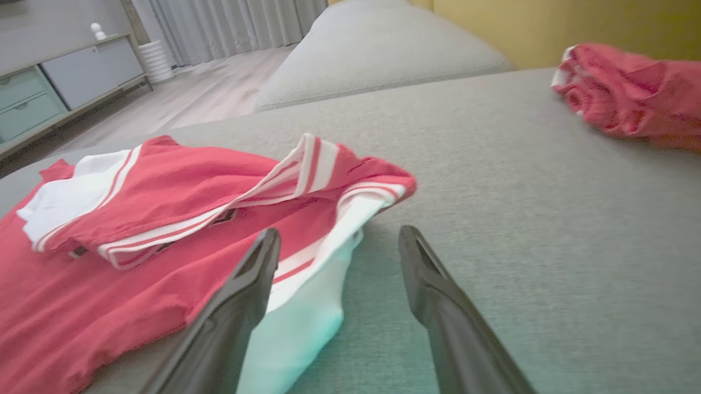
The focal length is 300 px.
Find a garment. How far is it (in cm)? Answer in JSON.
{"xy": [647, 98], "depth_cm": 18.5}
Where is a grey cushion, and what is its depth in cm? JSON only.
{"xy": [379, 44], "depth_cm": 69.2}
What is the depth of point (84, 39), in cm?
237.5
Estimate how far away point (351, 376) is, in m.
0.14
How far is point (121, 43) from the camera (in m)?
2.38
